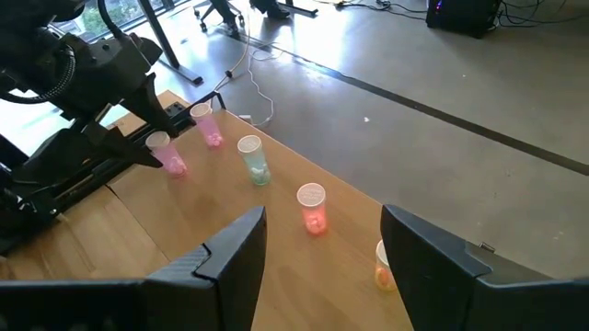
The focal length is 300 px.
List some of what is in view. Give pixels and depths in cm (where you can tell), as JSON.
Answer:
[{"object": "green bottle", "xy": [253, 158], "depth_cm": 33.4}, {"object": "red-orange bottle", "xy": [313, 207], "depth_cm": 27.2}, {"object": "yellow bottle", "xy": [384, 267]}]

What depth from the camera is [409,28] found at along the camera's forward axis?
2587 mm

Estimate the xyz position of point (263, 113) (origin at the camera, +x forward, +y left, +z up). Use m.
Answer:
(2.076, 0.258, 0.367)

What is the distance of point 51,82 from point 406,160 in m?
1.59

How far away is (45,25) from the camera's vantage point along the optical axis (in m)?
0.27

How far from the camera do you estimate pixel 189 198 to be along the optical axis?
376 mm

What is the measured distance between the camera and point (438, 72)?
2.15 meters

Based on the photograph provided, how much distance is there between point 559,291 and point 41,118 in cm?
314.4

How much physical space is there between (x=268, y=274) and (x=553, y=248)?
4.771 ft

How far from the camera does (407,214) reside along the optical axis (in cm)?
9.5

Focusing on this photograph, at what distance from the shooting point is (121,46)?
296 mm

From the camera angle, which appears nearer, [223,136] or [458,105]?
[223,136]

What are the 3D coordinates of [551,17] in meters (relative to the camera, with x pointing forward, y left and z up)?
(2.477, -2.101, 1.253)

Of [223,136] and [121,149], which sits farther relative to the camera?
[223,136]

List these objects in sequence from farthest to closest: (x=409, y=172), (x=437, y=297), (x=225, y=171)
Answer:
(x=409, y=172), (x=225, y=171), (x=437, y=297)

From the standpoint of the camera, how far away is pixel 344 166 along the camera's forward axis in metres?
1.66

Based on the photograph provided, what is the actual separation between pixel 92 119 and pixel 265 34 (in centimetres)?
284.1

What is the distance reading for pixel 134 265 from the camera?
0.48m
